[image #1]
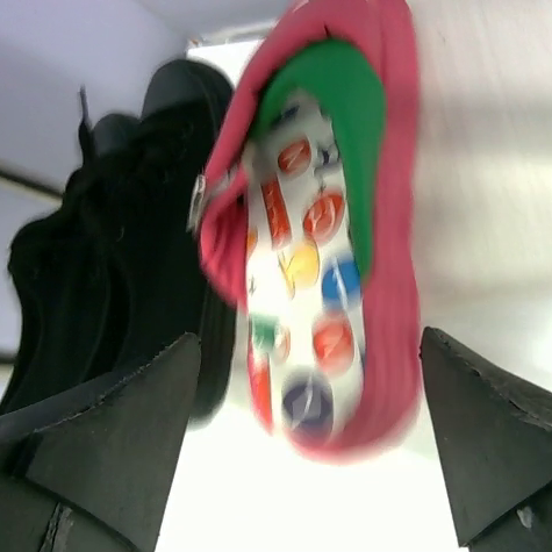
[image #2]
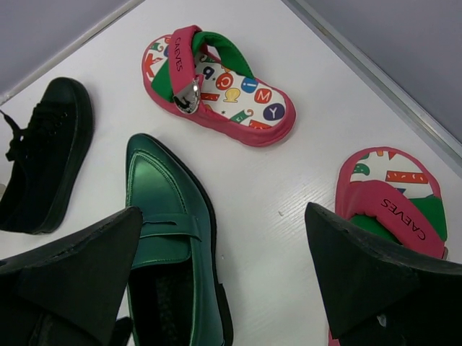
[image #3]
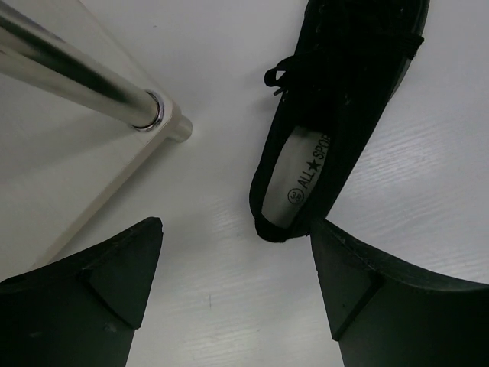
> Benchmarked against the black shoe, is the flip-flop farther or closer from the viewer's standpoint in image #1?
Closer.
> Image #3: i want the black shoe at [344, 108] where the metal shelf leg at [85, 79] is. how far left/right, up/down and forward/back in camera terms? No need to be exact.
137mm to the left / 2mm up / 45mm back.
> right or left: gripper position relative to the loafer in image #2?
Right.
